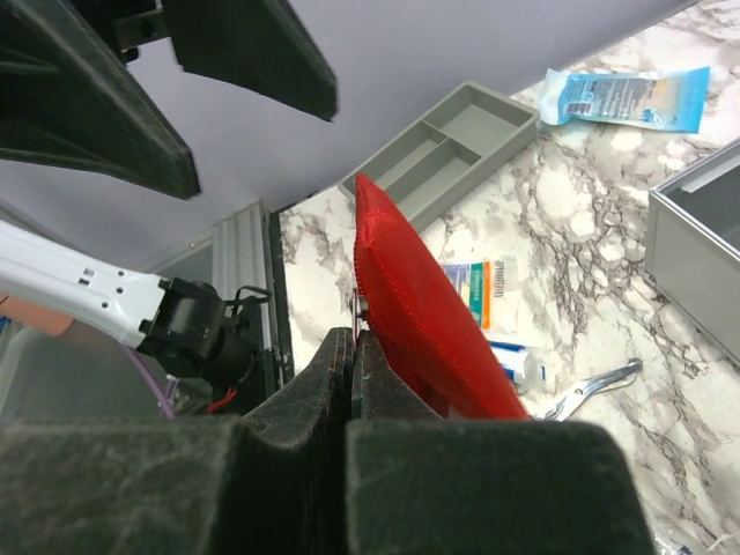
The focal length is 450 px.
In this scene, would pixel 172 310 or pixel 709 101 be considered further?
pixel 709 101

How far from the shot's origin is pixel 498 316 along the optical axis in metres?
0.45

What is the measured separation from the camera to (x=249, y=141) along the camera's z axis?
0.65 meters

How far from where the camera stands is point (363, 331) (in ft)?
0.46

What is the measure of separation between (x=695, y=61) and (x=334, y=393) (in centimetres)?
63.6

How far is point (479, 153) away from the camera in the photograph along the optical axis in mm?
545

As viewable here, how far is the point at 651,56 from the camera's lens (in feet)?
1.82

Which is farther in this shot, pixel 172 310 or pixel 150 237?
pixel 150 237

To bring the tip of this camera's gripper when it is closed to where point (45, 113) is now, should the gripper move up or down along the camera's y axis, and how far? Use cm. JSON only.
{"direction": "up", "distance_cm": 6.1}

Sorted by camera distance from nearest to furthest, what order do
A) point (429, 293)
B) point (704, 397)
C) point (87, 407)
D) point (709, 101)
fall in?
point (429, 293) < point (704, 397) < point (709, 101) < point (87, 407)

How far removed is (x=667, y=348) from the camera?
0.37 m

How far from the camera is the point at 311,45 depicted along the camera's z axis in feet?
0.43

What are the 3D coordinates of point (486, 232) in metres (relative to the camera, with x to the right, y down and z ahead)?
(0.128, -0.054, 0.514)

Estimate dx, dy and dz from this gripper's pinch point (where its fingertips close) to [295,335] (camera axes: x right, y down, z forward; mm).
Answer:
(-89, 47, 402)

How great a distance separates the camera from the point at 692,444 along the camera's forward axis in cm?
33.1

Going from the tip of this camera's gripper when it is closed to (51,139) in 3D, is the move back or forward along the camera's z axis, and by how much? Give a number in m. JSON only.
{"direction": "back", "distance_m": 0.032}

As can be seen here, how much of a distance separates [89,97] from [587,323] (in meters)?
0.41

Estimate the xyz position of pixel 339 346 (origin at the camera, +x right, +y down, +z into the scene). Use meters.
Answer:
(-0.009, 0.018, 0.123)

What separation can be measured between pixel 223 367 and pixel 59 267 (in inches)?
7.35

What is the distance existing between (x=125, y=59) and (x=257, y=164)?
0.53m

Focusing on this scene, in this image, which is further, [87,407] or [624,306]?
[87,407]

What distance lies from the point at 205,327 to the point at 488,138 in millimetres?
418

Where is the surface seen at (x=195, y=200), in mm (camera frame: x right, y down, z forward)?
(-279, -126, 709)

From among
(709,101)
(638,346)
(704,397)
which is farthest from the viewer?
(709,101)

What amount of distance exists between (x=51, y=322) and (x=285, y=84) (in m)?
0.81

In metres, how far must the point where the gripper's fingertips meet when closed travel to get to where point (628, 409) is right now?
0.31

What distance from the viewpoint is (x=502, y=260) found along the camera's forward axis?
48.4 centimetres
